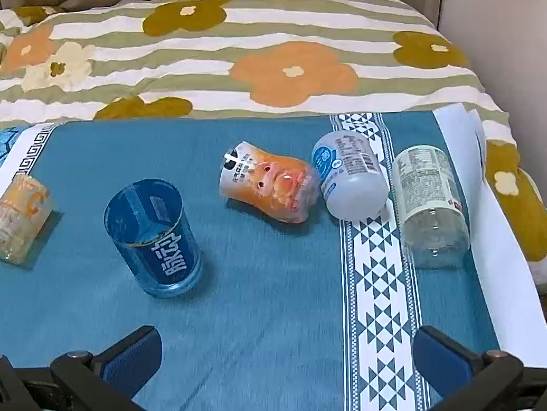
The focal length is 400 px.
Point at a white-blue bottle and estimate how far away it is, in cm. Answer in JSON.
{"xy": [349, 176], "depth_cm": 35.0}
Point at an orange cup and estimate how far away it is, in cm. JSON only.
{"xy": [270, 184], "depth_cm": 35.1}
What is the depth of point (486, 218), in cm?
33.0
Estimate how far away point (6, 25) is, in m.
1.11
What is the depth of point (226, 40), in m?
0.96
